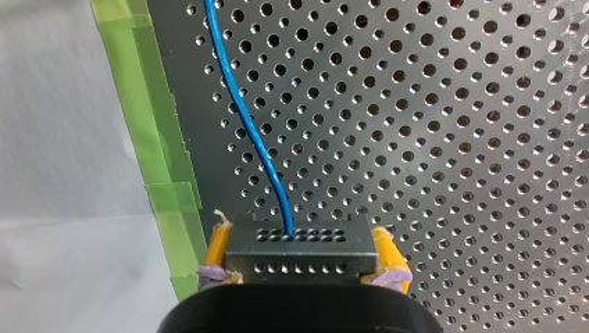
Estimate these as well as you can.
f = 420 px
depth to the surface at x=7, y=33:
29.9 cm
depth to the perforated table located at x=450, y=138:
30.2 cm
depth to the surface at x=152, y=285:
37.6 cm
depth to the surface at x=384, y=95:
29.6 cm
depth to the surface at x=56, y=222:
36.2 cm
